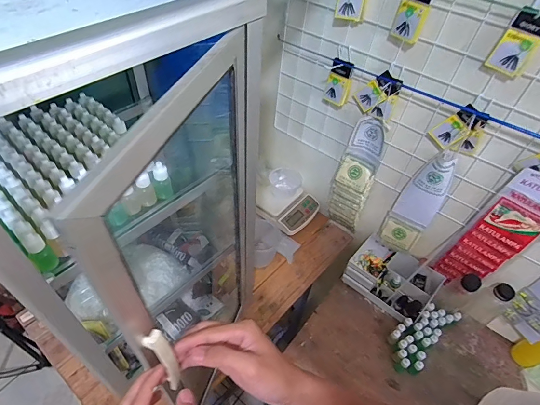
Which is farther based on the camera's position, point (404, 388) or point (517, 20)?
point (404, 388)

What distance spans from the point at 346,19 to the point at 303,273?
0.605m

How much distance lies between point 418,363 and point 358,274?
0.252 metres

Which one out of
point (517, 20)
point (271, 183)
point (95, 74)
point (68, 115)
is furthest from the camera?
point (271, 183)

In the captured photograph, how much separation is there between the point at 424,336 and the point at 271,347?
658 mm

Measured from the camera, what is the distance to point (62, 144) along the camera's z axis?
0.469 m

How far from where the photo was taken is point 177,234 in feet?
2.627

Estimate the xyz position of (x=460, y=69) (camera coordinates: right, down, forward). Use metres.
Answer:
(0.348, -0.242, 0.661)

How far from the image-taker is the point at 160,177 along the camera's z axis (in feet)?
1.485

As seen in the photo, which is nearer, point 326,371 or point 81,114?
point 81,114

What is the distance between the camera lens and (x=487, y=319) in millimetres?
935

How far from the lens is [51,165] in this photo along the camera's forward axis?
43.2cm

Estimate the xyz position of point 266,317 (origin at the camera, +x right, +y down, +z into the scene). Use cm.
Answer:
(-1.0, 28.5, 84.9)

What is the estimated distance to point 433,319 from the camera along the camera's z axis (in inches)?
35.83

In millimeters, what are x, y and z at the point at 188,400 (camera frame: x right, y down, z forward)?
(-81, 199, 338)

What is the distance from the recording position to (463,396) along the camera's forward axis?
83.2cm

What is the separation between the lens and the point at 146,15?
12.59 inches

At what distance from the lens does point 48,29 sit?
281mm

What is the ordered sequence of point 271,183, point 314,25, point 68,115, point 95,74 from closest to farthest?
point 95,74
point 68,115
point 314,25
point 271,183

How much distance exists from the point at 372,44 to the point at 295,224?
496mm

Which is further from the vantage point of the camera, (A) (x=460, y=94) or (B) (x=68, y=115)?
(A) (x=460, y=94)

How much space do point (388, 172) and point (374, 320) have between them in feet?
1.318

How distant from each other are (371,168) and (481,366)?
0.570m
